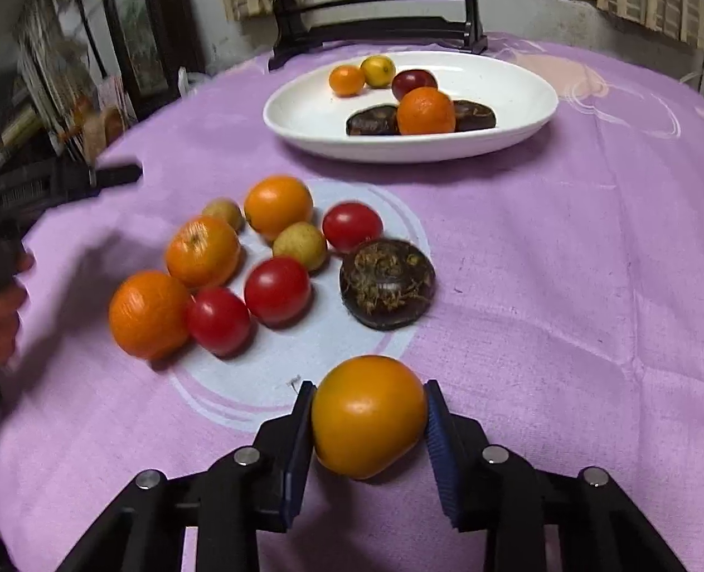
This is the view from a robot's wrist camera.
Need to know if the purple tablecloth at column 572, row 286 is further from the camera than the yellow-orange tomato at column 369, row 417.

yes

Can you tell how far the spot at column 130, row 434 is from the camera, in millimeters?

I'd estimate 130mm.

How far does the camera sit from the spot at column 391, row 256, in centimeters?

Depth: 14.7cm.

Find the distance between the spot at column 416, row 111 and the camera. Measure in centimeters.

I'd estimate 19.1cm.

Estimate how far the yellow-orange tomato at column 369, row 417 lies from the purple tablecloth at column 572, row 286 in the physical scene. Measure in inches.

approx 4.6in

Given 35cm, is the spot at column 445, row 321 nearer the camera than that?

yes

